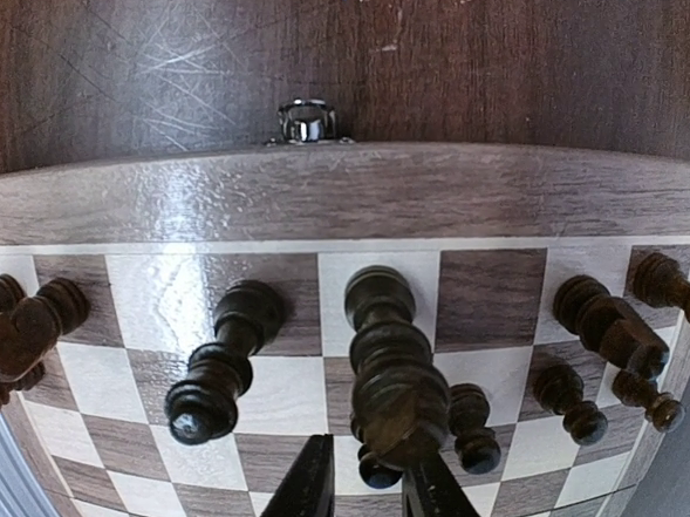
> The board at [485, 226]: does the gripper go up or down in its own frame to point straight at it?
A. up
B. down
A
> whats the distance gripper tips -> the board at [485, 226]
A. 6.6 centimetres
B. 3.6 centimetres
A
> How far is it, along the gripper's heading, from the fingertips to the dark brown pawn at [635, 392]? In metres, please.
0.013 metres
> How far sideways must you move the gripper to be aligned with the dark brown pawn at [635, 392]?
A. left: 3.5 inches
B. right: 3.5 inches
B
